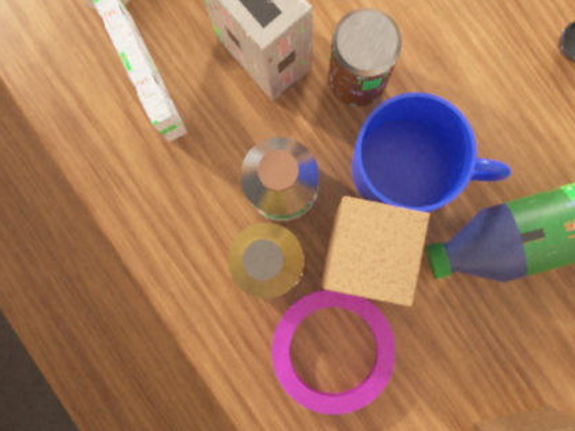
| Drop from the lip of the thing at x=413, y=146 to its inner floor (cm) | 10.5 |
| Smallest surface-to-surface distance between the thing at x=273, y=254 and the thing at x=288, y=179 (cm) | 0.7 |
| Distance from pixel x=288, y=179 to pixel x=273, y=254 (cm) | 5.6 |
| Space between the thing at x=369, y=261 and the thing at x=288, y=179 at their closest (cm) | 2.1 |
